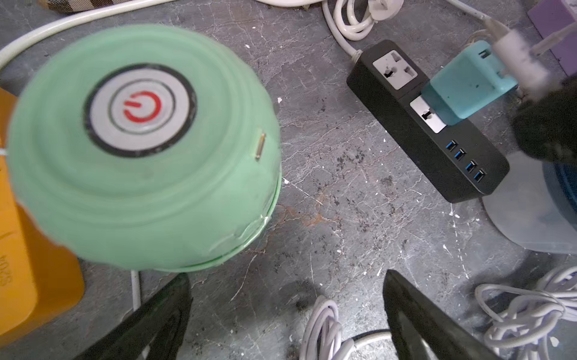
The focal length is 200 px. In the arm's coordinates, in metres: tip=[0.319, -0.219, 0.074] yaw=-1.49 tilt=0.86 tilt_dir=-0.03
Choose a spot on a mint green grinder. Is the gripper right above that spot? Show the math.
Mint green grinder: pixel (140, 149)
Going straight down, the gripper lands at: (277, 276)
Offset right in the picture ≈ -0.047 m
Offset up in the picture ≈ 0.037 m
Picture right, in the arm's axes = (cos(yaw), sin(yaw)) = (cos(-1.49), sin(-1.49)) = (0.081, -0.997)
Picture up, in the arm's axes = (-sin(yaw), cos(yaw)) = (0.997, 0.081)
Move = offset right × picture right + offset up × picture up = -0.047 × (0.081, -0.997) + 0.037 × (0.997, 0.081) = (0.033, 0.050) m
Target = tip + move = (0.319, -0.219) + (0.033, 0.050) = (0.352, -0.169) m
Length of the move = √(0.033² + 0.050²) = 0.060 m
Lined up (within 0.02 m)? 0.060 ≥ 0.02, so no
